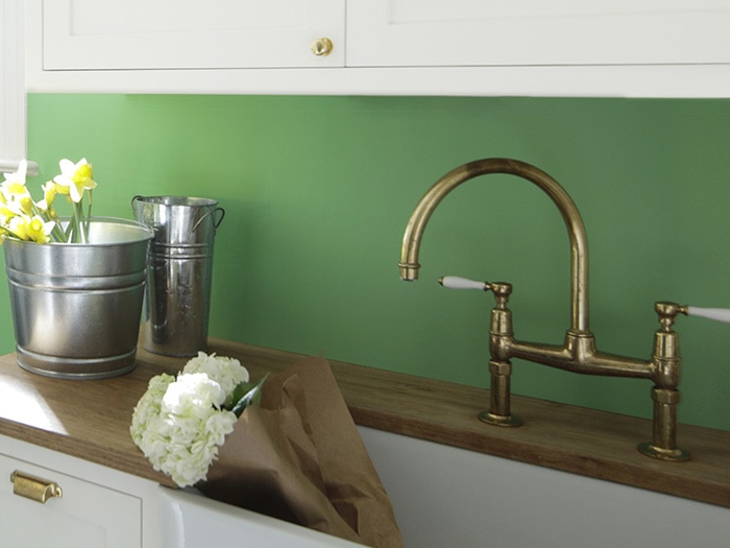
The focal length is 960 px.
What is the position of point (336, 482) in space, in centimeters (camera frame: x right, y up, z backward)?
(-4, -28, -130)

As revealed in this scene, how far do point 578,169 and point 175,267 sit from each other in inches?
27.4

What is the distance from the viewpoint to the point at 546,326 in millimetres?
1562

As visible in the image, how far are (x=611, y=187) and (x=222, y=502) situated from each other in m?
0.75

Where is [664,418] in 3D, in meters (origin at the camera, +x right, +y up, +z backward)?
(0.40, -0.19, -1.32)

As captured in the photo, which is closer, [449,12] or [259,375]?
[449,12]

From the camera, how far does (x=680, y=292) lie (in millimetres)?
1456

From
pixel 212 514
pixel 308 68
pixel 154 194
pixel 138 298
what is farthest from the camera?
pixel 154 194

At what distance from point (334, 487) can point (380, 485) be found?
0.06 meters

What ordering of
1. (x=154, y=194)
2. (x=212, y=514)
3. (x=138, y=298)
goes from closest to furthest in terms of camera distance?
(x=212, y=514) < (x=138, y=298) < (x=154, y=194)

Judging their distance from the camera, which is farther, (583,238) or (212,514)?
(583,238)

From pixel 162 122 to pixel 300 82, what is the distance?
667 mm

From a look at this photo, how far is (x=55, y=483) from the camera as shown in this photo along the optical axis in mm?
1356

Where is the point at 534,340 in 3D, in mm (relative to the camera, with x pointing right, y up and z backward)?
(273, -108, -1585)

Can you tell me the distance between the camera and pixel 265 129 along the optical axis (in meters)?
1.79

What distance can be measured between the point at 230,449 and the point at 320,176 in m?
0.71

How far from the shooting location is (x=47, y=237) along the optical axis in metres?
1.55

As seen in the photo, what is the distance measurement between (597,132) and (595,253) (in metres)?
0.18

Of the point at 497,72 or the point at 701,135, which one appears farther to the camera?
the point at 701,135

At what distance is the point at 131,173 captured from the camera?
1966mm

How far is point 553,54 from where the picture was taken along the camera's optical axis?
1.14 meters

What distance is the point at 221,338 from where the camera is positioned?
190 cm

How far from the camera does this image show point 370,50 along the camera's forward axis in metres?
1.27
